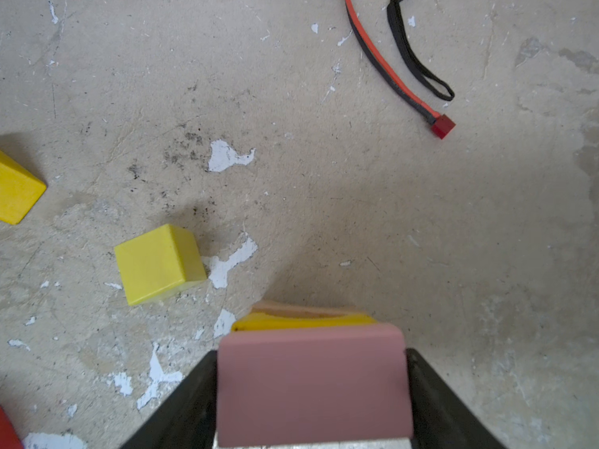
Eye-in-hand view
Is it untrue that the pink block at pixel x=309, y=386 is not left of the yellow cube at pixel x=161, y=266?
No
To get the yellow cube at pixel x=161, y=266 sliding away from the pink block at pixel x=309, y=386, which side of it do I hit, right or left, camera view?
Right
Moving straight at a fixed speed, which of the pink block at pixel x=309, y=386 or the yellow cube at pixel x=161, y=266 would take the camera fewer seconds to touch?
The pink block
